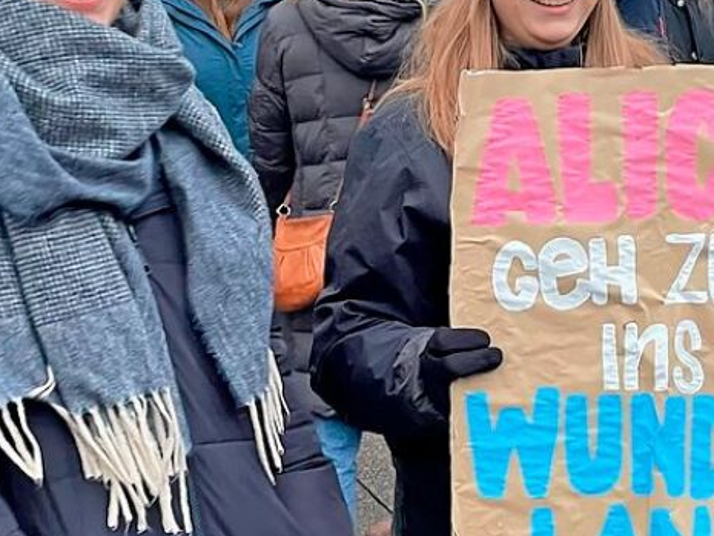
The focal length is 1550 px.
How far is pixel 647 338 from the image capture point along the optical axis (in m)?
2.06

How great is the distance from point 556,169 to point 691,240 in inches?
8.1

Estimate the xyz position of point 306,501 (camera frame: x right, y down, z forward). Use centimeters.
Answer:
(-7, 32, 212)

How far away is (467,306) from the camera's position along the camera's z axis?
6.85ft

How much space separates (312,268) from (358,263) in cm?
189

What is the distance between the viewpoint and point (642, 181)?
2083mm

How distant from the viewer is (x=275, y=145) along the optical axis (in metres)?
4.33

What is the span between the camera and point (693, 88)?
6.87ft

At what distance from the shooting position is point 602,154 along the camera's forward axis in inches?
82.5

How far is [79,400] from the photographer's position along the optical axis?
1.86 metres

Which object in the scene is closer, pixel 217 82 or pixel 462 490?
pixel 462 490

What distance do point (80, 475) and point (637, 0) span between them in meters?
2.96

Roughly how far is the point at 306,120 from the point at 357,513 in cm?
161

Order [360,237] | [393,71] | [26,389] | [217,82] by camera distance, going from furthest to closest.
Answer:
[217,82] > [393,71] > [360,237] > [26,389]

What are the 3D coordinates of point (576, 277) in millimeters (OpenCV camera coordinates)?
(295, 12, 2075)

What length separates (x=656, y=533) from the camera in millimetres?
2057

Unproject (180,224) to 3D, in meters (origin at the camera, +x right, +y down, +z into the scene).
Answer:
(-0.23, -0.06, 2.03)

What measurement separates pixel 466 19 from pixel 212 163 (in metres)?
0.50

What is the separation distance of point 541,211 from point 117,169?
1.88ft

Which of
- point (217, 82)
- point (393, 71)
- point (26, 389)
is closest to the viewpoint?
point (26, 389)

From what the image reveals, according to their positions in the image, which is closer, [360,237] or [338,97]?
[360,237]

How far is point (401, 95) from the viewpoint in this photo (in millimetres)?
2298
